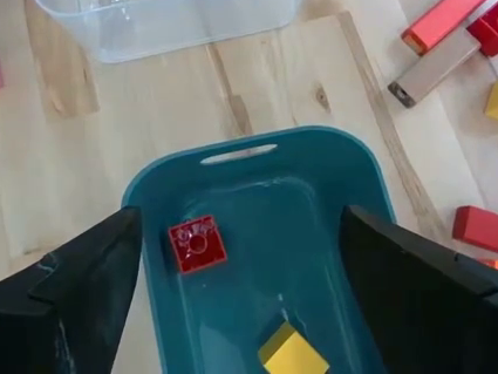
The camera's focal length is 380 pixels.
Q: To centre the red block at 493,232, which direction would be counterproductive to pan, left or right?
A: left
Q: Would a gripper nudging the red block at 493,232 straight to the image's vertical midline push it left or right?
A: left
